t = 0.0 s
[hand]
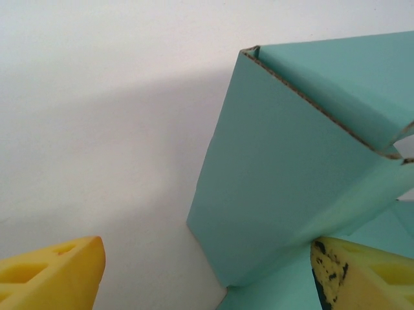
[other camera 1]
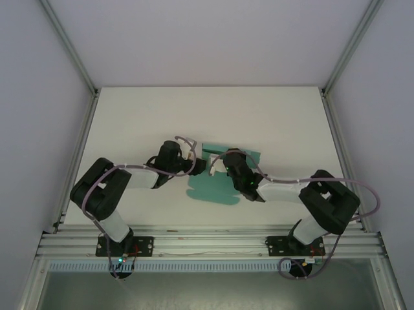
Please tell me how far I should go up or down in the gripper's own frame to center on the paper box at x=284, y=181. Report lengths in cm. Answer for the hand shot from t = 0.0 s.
Up: 3.7 cm
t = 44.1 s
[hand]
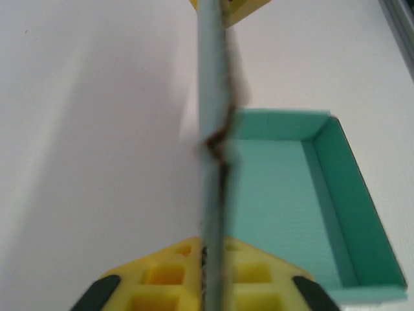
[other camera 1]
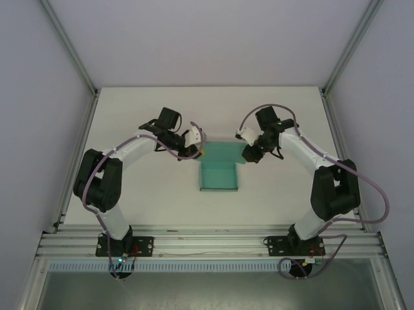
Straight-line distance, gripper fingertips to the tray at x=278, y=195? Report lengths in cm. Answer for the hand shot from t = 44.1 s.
Approximately 15.0 cm
